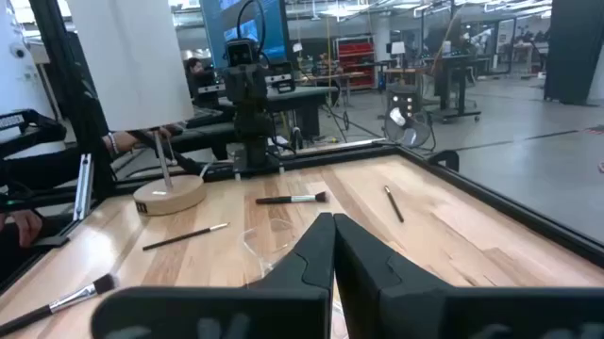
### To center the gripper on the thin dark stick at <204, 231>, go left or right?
left

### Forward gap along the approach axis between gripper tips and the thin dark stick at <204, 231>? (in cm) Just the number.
34.4

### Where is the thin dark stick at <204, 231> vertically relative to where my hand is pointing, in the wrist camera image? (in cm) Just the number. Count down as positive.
21.6

